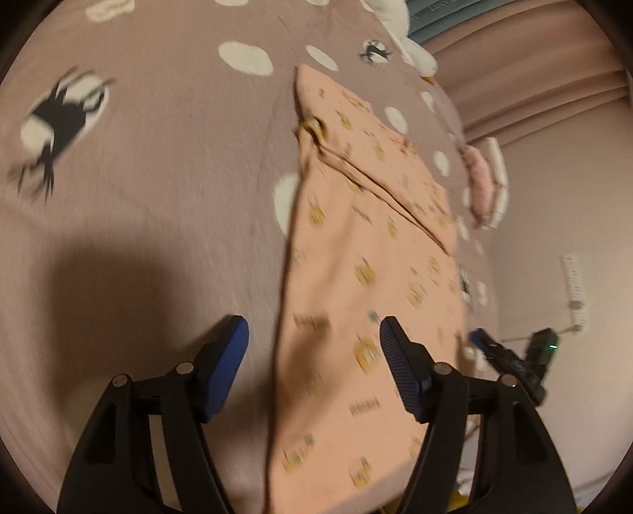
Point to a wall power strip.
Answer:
(575, 288)

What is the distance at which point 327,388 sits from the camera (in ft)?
0.44

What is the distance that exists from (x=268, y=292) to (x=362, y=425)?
0.12 meters

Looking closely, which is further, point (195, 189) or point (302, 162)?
point (302, 162)

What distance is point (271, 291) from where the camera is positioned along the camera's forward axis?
13.7 centimetres

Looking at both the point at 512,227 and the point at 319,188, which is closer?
the point at 319,188

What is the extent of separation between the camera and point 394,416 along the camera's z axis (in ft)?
0.57

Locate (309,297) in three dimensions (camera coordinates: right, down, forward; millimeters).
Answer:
(-5, 23, 148)

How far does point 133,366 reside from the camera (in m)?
0.07

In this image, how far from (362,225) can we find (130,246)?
182 millimetres

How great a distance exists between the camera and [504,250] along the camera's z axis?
3.416 ft

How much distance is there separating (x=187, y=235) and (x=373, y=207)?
0.18 meters

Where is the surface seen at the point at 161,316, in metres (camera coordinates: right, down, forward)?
(-0.071, 0.026, 0.091)

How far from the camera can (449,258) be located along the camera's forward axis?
38.0 cm

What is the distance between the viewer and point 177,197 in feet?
0.36

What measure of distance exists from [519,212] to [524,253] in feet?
0.85

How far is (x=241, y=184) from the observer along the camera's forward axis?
5.61 inches

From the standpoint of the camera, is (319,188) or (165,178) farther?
(319,188)
